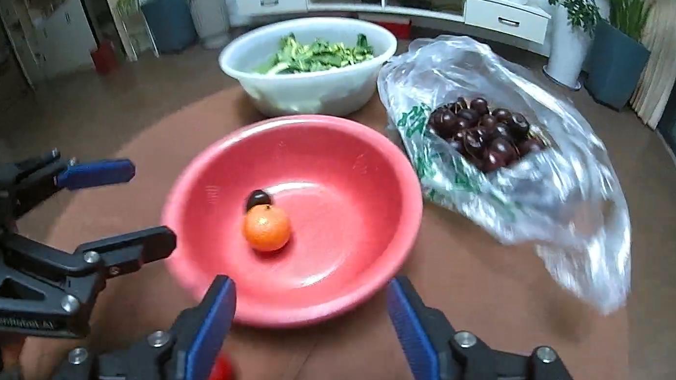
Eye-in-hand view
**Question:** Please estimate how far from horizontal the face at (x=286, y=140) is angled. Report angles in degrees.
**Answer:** 65°

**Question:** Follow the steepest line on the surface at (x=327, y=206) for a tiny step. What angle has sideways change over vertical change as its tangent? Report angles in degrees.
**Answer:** 87°

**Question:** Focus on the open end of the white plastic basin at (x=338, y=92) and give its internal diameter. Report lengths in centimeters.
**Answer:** 22.0 cm

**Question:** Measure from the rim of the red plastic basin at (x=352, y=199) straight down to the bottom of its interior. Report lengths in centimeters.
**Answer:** 5.7 cm

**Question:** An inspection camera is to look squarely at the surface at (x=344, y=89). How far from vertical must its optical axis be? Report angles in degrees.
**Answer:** 72°

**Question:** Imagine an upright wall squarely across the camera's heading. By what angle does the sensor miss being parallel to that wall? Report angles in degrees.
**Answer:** 48°

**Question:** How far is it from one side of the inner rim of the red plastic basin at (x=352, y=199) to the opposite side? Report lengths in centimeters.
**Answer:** 17.9 cm

